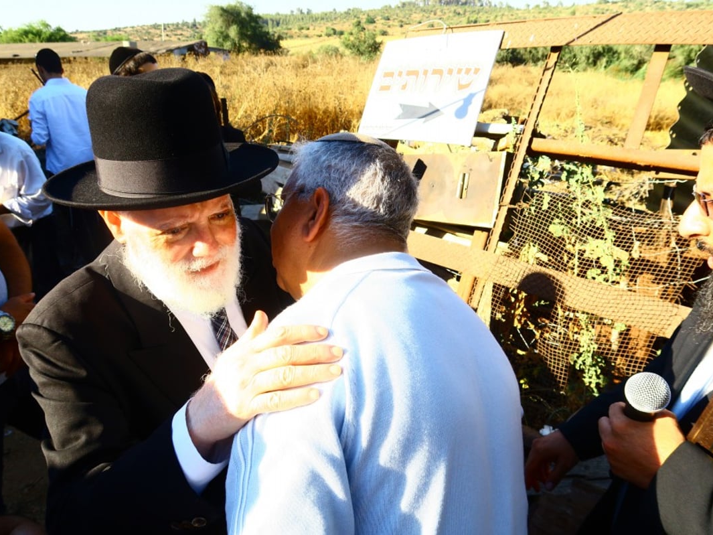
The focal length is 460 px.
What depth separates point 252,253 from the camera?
2140mm

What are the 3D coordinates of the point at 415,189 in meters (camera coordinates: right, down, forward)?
(0.19, -0.25, 1.47)

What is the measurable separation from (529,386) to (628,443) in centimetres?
199

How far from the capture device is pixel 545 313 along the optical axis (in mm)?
3208

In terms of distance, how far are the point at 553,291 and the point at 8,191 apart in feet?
14.1

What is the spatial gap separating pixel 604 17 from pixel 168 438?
3019 millimetres

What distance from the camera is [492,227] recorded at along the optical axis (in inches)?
119

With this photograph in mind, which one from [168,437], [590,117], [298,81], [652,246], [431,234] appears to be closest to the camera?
[168,437]

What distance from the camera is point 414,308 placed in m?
1.09

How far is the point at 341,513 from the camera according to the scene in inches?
35.4

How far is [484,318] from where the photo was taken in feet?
10.5

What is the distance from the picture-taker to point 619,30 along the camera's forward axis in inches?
102

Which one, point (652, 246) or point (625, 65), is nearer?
point (652, 246)

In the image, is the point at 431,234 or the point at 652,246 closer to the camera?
the point at 652,246

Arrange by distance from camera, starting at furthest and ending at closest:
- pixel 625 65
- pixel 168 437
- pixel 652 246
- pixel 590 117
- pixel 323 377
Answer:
pixel 625 65, pixel 590 117, pixel 652 246, pixel 168 437, pixel 323 377

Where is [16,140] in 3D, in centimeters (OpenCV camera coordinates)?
(-285, -106, 386)

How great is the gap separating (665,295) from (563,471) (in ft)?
4.71

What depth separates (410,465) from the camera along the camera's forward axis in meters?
0.96

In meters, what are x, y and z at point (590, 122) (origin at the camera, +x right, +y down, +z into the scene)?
(7.46, -4.62, 14.72)

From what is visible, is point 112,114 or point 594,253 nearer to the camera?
point 112,114

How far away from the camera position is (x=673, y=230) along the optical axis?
8.83 feet

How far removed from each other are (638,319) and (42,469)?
13.7ft

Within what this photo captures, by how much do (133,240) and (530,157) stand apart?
7.90 feet
